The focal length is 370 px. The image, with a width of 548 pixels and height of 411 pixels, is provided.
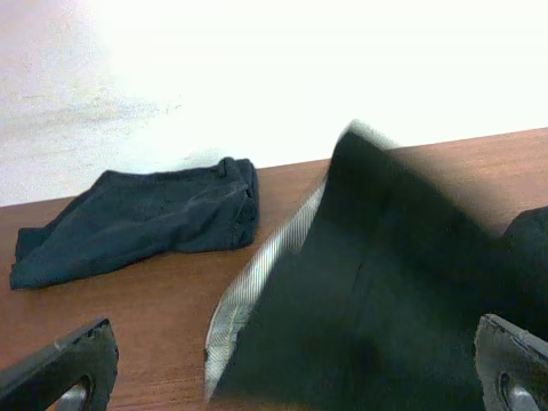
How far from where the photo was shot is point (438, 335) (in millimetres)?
280

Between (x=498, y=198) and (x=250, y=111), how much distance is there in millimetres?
378

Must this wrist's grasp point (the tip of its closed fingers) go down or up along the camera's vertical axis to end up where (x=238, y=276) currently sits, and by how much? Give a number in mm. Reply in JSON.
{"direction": "down", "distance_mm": 42}

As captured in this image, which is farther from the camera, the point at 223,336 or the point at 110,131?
the point at 110,131

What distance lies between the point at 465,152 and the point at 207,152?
0.418 meters

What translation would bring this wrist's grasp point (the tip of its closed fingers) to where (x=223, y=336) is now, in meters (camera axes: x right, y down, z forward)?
(-0.048, 0.078, 0.225)

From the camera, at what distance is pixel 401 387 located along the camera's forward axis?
0.838 ft

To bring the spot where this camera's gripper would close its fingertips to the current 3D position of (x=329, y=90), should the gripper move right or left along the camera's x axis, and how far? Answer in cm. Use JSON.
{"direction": "right", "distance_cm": 8.2}

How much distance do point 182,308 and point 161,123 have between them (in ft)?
1.126

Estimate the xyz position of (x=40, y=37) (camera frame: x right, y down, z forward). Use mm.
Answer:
(-335, -242, 552)

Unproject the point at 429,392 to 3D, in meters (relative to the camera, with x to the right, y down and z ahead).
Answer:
(0.108, 0.130, 0.249)

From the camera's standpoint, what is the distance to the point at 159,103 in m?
0.592

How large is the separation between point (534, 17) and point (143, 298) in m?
0.653

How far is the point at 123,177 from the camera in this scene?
622 millimetres

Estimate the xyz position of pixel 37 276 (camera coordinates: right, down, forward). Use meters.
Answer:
(-0.267, 0.081, 0.434)

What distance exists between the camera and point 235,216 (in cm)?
47.3

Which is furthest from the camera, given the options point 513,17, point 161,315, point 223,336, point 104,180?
point 104,180

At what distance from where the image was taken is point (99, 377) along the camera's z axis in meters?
0.091

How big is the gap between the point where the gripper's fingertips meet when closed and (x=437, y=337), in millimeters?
230

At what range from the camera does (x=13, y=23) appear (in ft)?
1.788

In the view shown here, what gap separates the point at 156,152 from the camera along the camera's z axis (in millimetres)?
632

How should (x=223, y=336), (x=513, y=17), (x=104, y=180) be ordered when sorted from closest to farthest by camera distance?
(x=223, y=336)
(x=513, y=17)
(x=104, y=180)

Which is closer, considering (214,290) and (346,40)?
(214,290)

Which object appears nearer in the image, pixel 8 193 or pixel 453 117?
pixel 453 117

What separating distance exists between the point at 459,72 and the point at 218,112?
1.258ft

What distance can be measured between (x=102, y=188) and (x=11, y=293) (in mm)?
198

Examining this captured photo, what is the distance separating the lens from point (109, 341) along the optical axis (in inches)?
3.74
